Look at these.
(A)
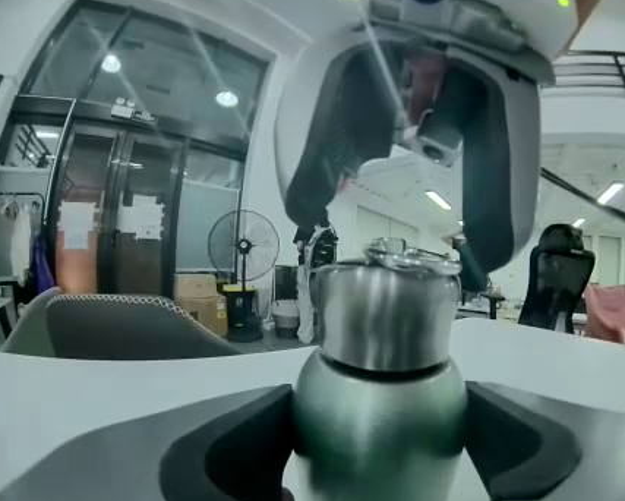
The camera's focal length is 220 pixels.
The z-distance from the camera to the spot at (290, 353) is 0.3 m.
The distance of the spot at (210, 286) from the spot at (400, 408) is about 3.0 m.
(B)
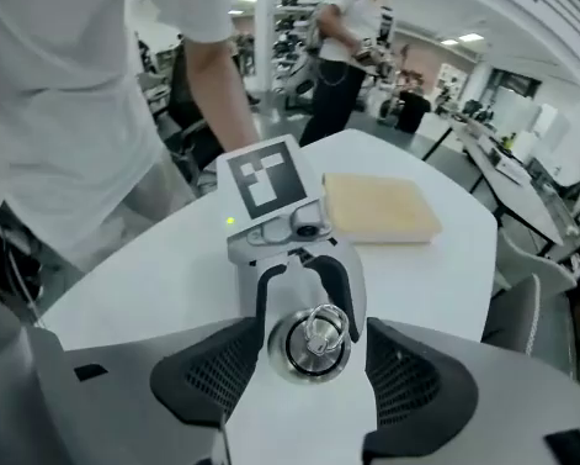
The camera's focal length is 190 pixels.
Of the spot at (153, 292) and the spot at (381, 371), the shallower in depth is the spot at (381, 371).
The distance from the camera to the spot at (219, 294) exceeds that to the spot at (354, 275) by 0.1 m.
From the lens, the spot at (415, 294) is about 0.3 m away.
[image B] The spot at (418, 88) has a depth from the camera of 2.7 m.
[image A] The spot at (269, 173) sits 3.3 m from the camera.
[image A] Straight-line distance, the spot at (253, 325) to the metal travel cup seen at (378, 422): 2.8 m.
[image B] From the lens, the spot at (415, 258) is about 0.3 m away.
